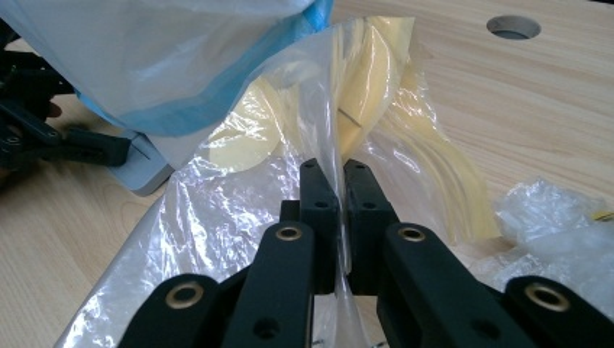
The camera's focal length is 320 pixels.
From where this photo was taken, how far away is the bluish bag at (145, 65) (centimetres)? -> Approx. 15.8 centimetres
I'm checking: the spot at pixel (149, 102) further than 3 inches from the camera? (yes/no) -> Yes
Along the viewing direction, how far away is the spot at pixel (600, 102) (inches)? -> Approx. 9.8 inches
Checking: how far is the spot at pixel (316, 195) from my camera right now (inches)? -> Approx. 3.4 inches
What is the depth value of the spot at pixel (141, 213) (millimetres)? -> Approx. 234 millimetres
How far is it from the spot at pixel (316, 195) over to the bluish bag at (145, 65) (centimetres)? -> Approx. 12.6 centimetres
